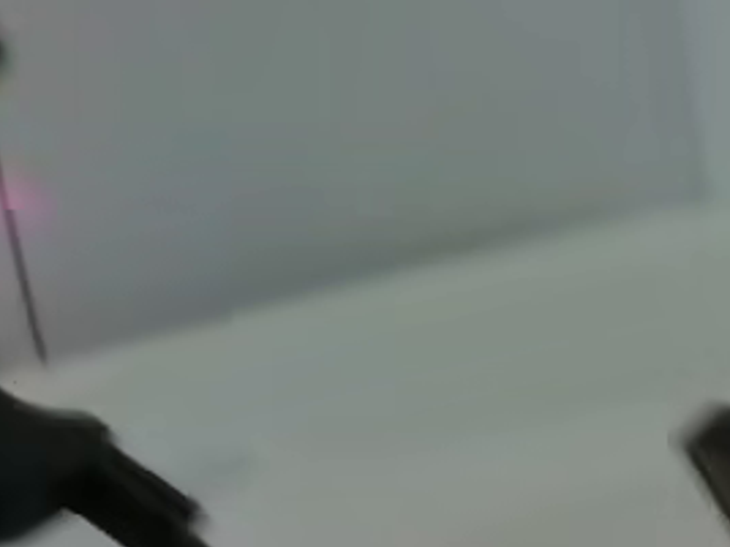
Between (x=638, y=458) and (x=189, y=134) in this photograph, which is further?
(x=189, y=134)

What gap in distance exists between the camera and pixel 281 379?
2.562ft

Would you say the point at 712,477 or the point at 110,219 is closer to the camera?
the point at 712,477

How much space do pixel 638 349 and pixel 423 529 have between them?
0.184m

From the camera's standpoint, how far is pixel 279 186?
0.948 meters

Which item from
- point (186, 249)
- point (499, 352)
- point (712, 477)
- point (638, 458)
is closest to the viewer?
point (712, 477)

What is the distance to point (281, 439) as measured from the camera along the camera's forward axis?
2.316 ft

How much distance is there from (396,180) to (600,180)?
0.430 ft

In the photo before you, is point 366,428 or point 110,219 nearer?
point 366,428

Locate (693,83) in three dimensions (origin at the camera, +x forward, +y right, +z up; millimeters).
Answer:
(998, 200, 116)

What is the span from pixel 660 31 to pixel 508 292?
23.1cm

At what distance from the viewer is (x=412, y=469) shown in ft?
2.151

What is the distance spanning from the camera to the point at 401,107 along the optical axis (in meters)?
0.954

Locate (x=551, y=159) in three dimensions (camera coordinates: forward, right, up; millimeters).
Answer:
(990, 113, 69)

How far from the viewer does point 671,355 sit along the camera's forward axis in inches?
28.73

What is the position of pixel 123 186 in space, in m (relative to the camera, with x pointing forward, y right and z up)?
(0.923, -0.134, 0.049)

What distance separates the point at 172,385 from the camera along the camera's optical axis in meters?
0.796

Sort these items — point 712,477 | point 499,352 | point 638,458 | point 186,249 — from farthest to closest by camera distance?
point 186,249, point 499,352, point 638,458, point 712,477

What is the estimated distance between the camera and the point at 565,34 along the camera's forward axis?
3.185 ft

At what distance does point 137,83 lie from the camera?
35.75 inches

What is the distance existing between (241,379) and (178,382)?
32 millimetres

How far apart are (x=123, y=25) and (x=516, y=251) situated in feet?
0.816

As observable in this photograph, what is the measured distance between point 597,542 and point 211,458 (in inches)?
7.65
